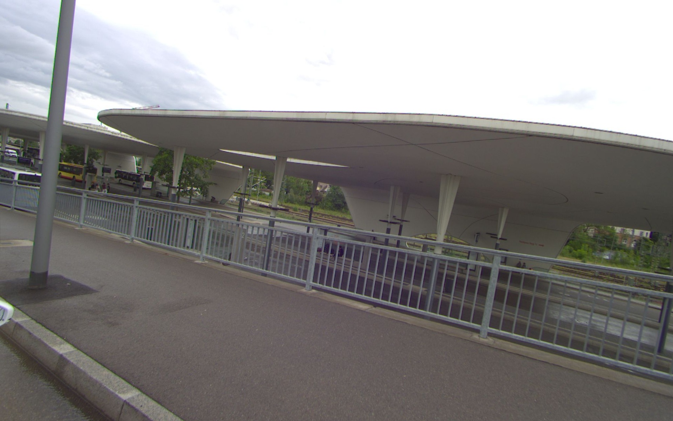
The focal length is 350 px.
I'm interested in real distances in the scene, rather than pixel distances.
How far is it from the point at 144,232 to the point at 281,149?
29.1ft

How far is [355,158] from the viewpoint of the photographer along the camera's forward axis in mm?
13962

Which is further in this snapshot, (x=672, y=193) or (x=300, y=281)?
(x=300, y=281)

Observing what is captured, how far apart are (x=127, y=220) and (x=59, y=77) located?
4.61 m

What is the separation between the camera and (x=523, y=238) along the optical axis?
131ft

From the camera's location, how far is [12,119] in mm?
30697

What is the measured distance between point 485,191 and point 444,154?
8982 mm

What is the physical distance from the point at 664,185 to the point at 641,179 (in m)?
0.94

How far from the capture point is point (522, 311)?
73.6ft

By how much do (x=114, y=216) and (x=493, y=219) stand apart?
1615 inches

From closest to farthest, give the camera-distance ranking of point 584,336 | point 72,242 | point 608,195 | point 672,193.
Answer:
point 72,242 → point 672,193 → point 608,195 → point 584,336

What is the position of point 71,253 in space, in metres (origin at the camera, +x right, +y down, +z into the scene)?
(-4.81, 0.58, 6.25)

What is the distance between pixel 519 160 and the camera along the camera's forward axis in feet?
33.8

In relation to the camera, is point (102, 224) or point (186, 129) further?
point (186, 129)

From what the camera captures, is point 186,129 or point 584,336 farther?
point 584,336

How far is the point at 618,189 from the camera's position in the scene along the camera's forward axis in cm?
1121

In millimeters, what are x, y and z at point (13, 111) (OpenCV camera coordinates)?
(-28188, -9020, 30029)

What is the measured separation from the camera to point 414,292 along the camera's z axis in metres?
23.1

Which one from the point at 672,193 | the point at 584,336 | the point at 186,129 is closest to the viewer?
the point at 672,193

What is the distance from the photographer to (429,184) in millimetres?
19931

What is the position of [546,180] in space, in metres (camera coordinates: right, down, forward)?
(7.00, -1.27, 11.63)

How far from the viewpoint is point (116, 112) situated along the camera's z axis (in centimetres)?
1828

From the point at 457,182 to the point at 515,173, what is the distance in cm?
283
